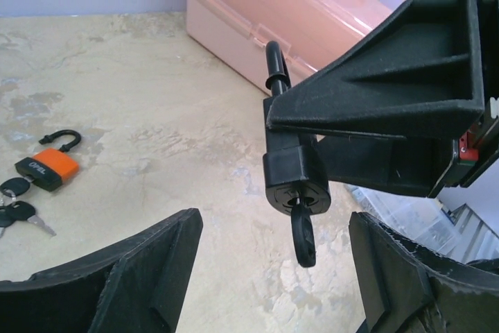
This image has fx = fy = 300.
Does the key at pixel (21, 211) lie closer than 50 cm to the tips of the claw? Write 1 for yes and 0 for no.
1
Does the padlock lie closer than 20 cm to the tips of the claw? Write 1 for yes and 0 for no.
0
